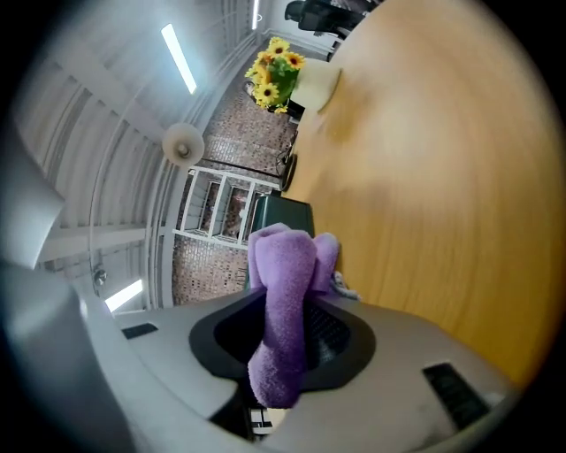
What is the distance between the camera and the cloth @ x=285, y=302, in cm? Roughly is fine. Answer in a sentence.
Its depth is about 9 cm.
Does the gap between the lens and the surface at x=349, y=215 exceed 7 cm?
Yes.
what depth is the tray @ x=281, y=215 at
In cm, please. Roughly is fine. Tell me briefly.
Around 18 cm.
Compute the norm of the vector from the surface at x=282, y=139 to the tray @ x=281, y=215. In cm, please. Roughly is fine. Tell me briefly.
Looks like 282 cm.
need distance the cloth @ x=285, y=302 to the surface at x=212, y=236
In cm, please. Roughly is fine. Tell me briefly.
About 203 cm.
